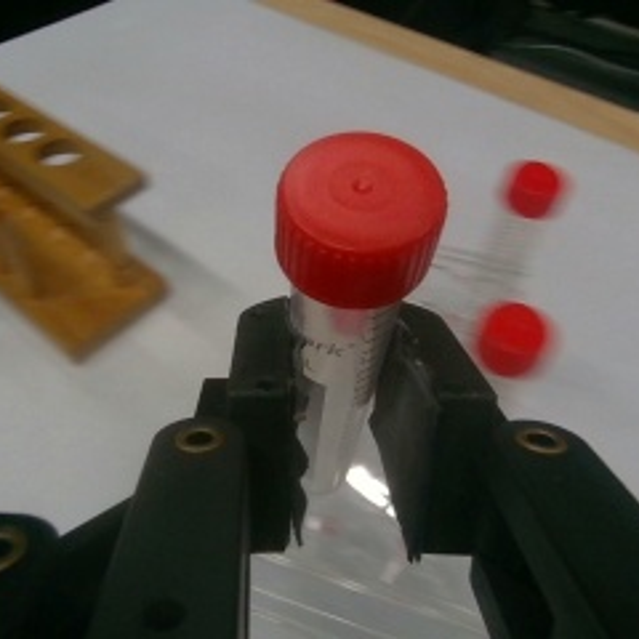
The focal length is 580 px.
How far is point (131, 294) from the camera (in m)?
0.317
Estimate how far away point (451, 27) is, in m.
1.561
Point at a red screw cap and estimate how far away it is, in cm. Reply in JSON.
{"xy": [512, 339], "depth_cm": 15.8}
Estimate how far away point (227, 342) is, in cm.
31.5
